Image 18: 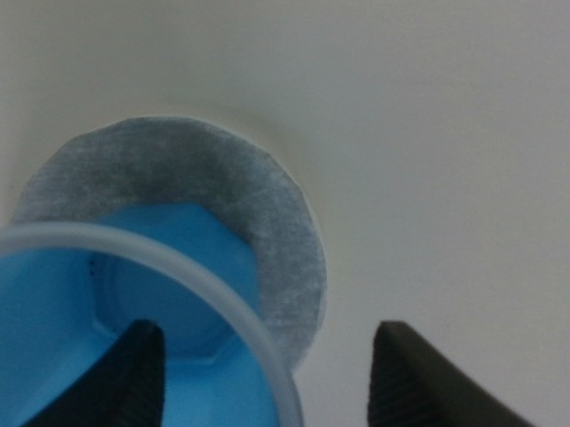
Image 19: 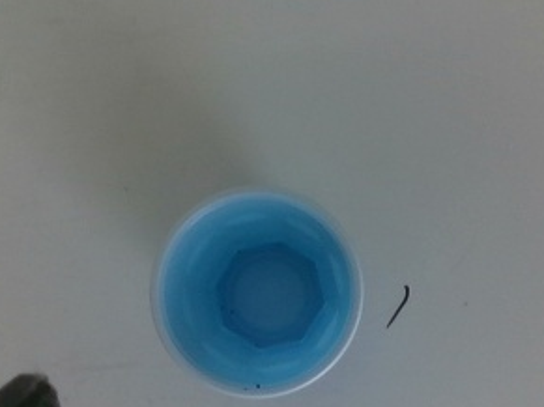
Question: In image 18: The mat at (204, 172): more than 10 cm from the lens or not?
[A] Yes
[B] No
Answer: [A] Yes

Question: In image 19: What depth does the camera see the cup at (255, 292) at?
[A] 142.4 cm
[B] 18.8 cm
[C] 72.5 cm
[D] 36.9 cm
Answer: [D] 36.9 cm

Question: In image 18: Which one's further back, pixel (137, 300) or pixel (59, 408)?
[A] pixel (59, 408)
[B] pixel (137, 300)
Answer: [B] pixel (137, 300)

